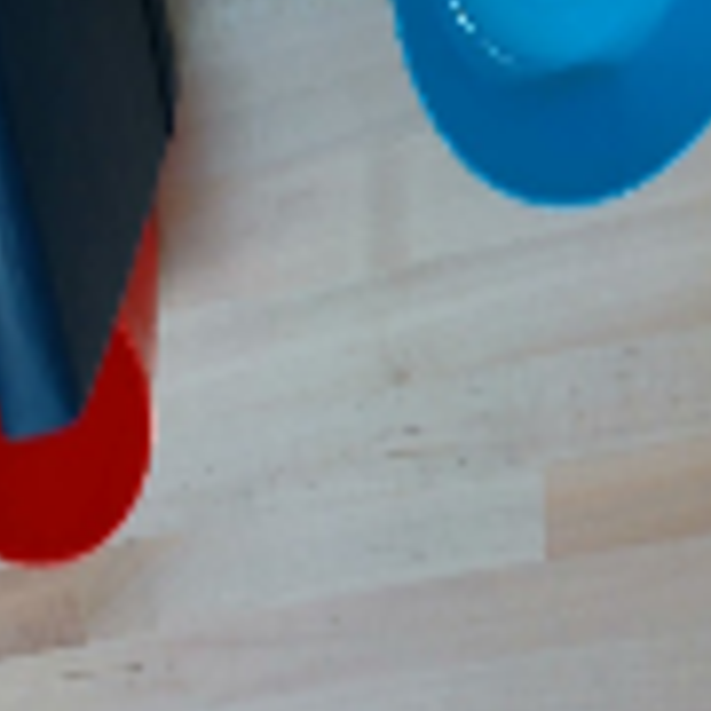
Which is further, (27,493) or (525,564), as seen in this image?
(525,564)

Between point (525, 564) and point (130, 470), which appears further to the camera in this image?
point (525, 564)

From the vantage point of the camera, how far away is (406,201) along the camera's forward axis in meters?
0.343

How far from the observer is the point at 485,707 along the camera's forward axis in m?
0.423

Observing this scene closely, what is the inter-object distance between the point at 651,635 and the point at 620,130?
17.6 cm

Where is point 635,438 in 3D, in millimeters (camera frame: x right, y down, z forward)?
(109, 24, 383)

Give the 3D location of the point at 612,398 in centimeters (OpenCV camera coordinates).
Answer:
(9.8, 1.2, 37.7)

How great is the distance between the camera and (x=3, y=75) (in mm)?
173

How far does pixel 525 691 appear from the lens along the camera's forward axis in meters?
0.421

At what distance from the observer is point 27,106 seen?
0.601ft

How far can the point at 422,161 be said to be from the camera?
1.107 ft

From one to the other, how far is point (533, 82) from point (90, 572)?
0.221 metres

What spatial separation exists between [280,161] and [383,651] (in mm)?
166

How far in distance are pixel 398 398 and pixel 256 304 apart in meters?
0.061

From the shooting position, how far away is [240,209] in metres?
0.340

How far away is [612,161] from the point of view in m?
0.313

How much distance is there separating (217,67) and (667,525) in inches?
8.77

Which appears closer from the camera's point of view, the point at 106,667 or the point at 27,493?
the point at 27,493

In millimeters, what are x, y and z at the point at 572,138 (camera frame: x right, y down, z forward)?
(70, -53, 318)

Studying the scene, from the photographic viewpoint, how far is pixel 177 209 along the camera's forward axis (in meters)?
0.338

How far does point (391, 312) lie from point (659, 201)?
3.92 inches
